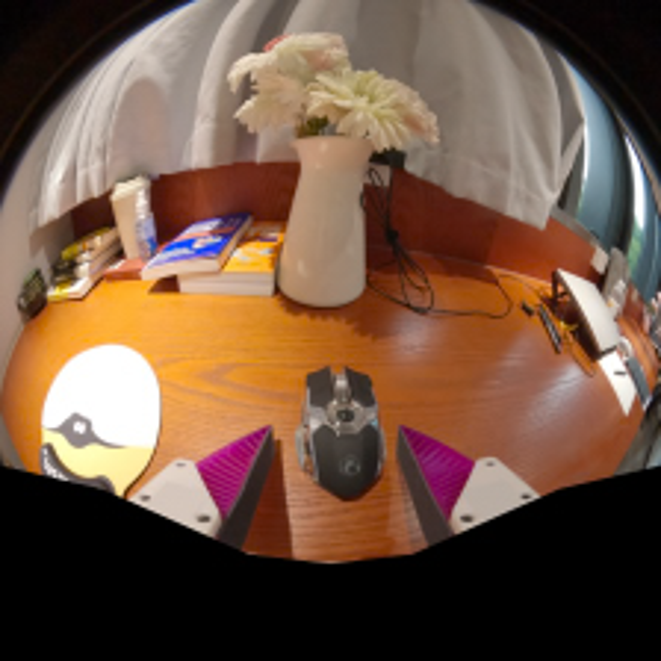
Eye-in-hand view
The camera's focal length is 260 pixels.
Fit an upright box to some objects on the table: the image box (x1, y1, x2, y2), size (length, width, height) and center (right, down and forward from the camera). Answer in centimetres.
1. black computer mouse: [295, 369, 387, 499], [10.9, 6.7, 3.6], [0.5, 8.2, 19.7] cm

